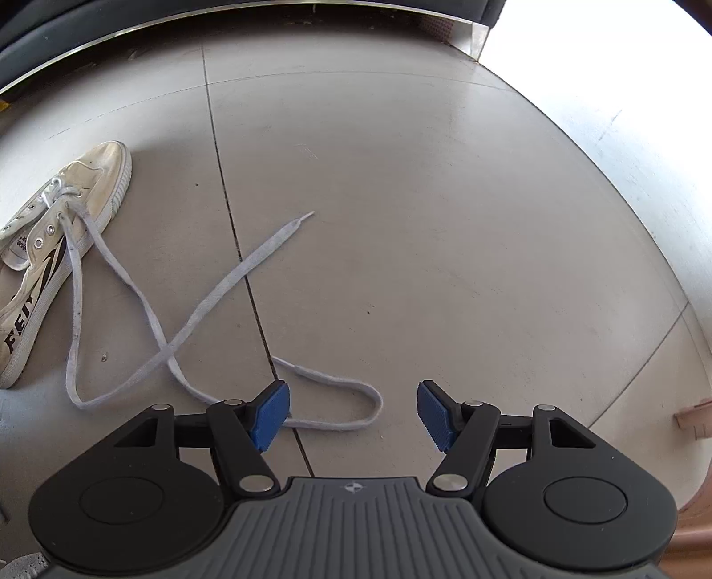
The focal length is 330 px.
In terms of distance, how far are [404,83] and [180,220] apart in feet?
1.43

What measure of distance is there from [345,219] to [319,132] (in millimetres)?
140

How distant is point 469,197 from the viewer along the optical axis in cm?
33.7

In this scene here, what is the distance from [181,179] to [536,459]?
34.7 centimetres

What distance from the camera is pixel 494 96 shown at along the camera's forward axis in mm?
524

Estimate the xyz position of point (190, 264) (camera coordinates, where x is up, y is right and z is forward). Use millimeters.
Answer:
(38, -133, 239)

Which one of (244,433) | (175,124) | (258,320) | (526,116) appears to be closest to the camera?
(244,433)

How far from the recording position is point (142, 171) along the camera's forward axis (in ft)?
0.91

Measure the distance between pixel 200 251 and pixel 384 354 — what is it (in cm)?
16.6

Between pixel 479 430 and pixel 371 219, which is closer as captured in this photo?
pixel 479 430

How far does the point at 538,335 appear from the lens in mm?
268

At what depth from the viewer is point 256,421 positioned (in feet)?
0.31

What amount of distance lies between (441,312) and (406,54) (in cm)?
62.4

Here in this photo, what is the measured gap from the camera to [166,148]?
29.7 centimetres

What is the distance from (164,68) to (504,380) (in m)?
0.67

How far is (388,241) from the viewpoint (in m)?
0.28

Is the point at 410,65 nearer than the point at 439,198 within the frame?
No

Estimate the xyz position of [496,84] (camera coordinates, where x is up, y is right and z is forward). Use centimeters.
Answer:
(51.0, 31.0, 57.3)

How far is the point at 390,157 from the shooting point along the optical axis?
13.55 inches

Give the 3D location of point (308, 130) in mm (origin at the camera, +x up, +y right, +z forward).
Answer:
(210, -58, 342)

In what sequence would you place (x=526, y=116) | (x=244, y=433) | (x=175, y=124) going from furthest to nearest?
1. (x=526, y=116)
2. (x=175, y=124)
3. (x=244, y=433)

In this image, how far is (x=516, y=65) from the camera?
58.4cm
